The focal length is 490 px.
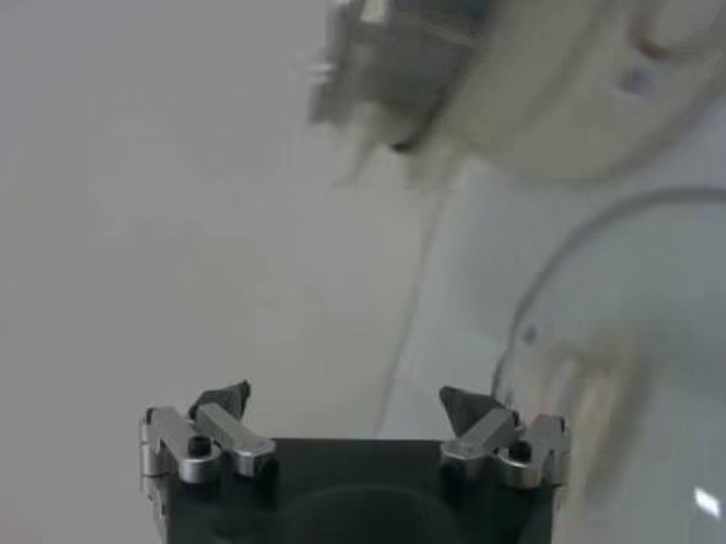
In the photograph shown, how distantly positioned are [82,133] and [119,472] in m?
0.464

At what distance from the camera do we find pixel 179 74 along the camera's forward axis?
60.3 centimetres

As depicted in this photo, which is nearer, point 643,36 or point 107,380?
point 643,36

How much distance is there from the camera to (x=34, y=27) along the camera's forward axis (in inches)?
21.82

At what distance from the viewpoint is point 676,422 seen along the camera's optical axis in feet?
0.903

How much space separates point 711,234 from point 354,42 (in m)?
0.217

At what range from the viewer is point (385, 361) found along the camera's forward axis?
707 millimetres

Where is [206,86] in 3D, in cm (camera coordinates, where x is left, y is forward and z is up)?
(20.2, 61.2, 23.8)

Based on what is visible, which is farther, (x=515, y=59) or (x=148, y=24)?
(x=148, y=24)

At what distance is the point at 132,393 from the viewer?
649 mm

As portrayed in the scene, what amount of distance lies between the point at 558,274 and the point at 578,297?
3.0 centimetres

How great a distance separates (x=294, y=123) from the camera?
642mm

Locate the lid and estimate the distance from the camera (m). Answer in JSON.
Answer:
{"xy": [680, 370], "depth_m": 0.277}

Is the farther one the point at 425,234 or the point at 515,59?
the point at 425,234

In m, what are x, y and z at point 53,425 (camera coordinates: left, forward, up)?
(0.425, 0.634, -0.211)

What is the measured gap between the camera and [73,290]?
616 mm

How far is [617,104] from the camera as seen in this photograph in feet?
1.010

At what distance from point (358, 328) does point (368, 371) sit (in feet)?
0.216
